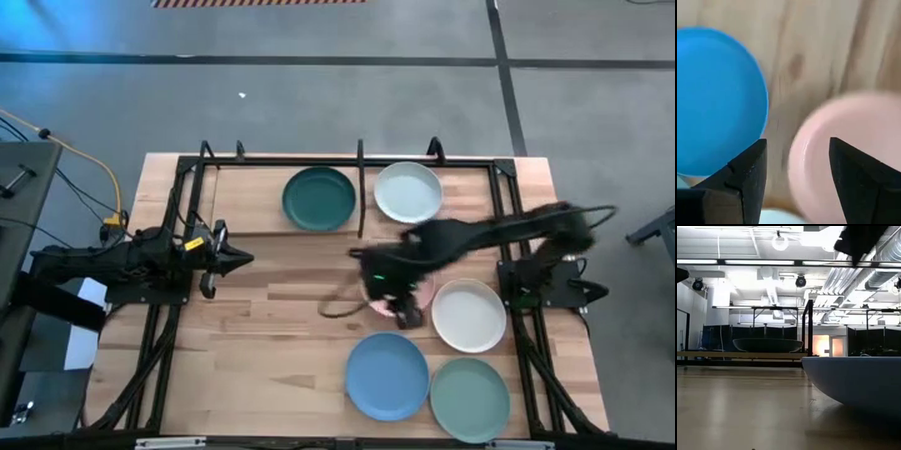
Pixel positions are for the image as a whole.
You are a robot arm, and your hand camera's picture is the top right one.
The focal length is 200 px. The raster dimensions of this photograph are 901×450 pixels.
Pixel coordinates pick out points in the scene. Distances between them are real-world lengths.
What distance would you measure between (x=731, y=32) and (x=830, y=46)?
13.9 centimetres

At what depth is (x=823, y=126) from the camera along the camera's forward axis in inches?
10.65

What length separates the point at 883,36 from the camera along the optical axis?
0.882ft

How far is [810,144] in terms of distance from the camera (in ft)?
0.902

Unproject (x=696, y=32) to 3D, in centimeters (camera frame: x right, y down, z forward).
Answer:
(-12.4, -10.5, 26.2)

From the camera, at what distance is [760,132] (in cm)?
26.1

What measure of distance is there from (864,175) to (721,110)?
237 mm

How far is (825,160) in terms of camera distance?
0.274 m

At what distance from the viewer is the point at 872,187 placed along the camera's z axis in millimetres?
66

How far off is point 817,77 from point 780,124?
0.081m

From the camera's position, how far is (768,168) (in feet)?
0.929

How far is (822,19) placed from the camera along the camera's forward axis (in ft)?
0.896

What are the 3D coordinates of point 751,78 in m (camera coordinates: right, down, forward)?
(-0.050, -0.045, 0.267)

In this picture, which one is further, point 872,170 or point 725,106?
point 725,106

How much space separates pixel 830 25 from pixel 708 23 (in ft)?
0.562

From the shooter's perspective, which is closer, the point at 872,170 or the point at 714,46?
the point at 872,170

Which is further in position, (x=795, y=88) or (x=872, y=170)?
(x=795, y=88)

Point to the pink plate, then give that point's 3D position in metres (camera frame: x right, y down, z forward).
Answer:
[888, 137], at (0.128, 0.033, 0.267)
